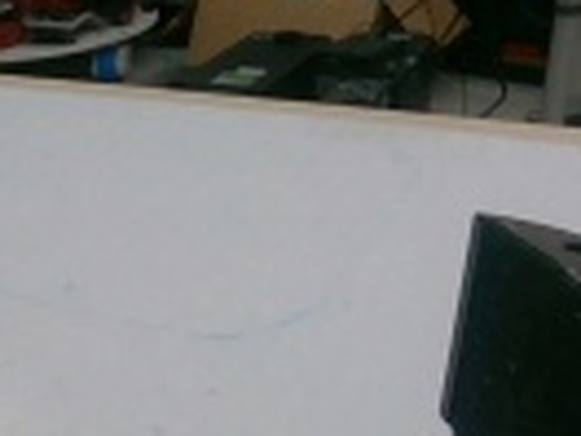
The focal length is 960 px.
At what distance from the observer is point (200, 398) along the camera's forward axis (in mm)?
248

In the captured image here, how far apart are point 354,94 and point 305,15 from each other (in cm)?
82.8

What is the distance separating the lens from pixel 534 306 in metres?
0.105

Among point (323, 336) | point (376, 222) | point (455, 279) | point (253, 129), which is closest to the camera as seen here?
point (323, 336)

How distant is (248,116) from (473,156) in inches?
4.17

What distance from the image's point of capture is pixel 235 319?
287 millimetres

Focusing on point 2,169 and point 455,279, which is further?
point 2,169

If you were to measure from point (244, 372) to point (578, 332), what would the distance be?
17.0 centimetres

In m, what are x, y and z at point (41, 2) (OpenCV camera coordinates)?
(-0.824, -0.723, 3.182)

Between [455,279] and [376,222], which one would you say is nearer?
[455,279]

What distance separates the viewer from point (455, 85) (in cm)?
282.6

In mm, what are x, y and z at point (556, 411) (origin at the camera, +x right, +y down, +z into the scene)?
(25, 19, 102)

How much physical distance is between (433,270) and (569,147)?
130 mm

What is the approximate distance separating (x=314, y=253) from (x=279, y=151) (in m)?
0.098

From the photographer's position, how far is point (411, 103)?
6.365 feet

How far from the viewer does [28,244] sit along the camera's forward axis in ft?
1.086

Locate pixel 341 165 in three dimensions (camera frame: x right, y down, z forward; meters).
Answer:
(0.018, -0.020, 0.406)

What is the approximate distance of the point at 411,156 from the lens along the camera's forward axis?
41.6 cm

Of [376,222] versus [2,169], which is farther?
[2,169]

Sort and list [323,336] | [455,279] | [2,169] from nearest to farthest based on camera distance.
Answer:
1. [323,336]
2. [455,279]
3. [2,169]

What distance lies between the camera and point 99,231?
343mm

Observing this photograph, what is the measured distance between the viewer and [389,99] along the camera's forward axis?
1.785 meters

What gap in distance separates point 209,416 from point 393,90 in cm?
158.1
